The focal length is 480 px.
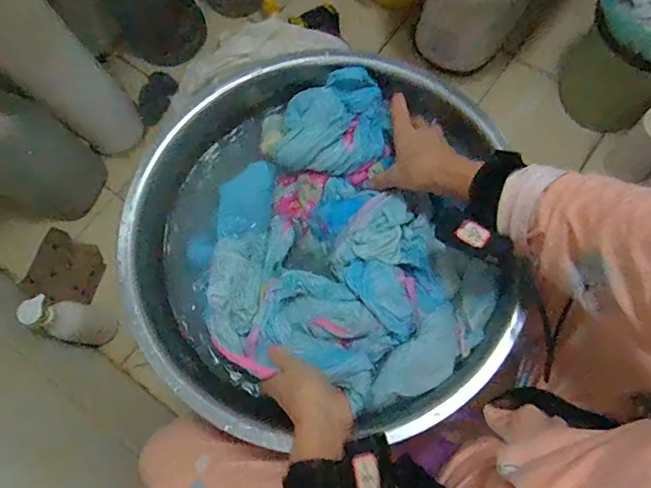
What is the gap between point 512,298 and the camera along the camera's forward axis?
1.670ft

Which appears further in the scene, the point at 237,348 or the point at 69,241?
the point at 69,241

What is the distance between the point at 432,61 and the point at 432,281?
40.29 inches

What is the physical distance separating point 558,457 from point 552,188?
0.210 metres

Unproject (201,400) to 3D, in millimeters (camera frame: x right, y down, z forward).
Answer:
(-127, 160, 496)

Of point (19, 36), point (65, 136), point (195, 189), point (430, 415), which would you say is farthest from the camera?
point (65, 136)

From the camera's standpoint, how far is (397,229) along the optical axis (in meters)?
0.531

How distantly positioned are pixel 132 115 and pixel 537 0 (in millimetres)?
1045

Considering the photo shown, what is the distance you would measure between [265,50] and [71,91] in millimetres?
518

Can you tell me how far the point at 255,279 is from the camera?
536mm

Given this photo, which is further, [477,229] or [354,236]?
[354,236]

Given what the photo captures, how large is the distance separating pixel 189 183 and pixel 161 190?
0.119 ft

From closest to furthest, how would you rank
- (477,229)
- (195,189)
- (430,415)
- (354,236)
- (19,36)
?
(477,229), (430,415), (354,236), (195,189), (19,36)

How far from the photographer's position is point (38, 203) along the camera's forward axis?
1223 mm

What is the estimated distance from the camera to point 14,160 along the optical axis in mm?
1174

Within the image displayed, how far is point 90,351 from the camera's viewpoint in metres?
1.089

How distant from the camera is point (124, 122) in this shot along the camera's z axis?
1.263 m

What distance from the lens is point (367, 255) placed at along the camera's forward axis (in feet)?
1.712

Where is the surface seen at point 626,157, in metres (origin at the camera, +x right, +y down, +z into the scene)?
(0.730, -0.210, 1.125)

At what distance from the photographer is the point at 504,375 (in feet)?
1.883

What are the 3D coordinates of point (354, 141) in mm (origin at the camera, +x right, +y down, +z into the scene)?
(35, -124, 575)

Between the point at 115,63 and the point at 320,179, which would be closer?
the point at 320,179

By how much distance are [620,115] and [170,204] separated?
3.355ft
